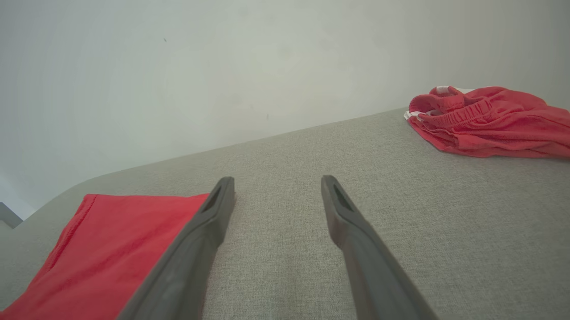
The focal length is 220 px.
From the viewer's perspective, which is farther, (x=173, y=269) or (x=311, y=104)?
(x=311, y=104)

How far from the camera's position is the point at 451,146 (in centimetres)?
25.7

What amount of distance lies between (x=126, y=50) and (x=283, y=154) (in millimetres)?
525

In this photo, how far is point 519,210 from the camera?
0.177 metres

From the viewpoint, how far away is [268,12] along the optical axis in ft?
1.587

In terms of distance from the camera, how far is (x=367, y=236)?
7.4 centimetres

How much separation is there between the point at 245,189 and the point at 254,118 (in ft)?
1.206

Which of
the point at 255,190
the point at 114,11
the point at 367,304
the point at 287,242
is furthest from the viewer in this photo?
the point at 114,11

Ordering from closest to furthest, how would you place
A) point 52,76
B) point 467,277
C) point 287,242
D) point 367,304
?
point 367,304, point 467,277, point 287,242, point 52,76

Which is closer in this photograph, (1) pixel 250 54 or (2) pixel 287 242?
(2) pixel 287 242

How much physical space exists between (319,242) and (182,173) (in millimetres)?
299

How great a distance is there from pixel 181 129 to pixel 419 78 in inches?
25.72

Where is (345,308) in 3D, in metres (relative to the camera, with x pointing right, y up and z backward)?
(0.042, -0.094, -0.152)

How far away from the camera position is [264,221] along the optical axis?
0.773 feet

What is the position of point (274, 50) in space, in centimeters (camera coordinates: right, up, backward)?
(-2.7, 30.2, -52.4)

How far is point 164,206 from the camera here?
0.251 meters

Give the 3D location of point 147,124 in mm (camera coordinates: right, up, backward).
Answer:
(-410, 154, -644)

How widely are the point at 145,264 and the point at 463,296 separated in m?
0.251

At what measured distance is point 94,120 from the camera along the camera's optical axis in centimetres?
64.8

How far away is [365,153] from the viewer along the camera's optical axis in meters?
0.295

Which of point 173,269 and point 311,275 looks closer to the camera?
point 173,269

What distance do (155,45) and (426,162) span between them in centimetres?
64.2

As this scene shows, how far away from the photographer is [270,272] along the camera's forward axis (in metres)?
0.188
